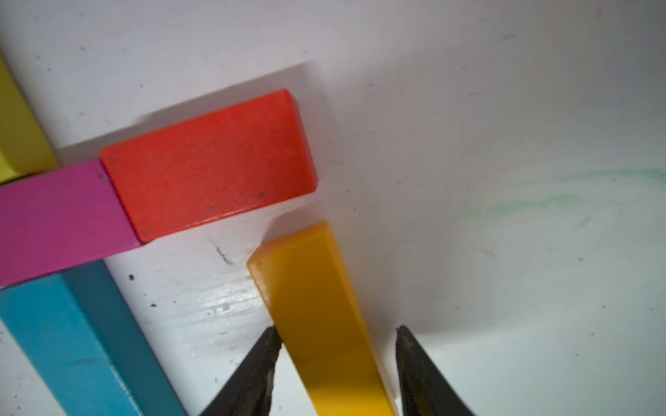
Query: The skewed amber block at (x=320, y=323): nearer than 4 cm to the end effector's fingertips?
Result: Yep
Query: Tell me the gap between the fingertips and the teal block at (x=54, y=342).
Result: 10.0 cm
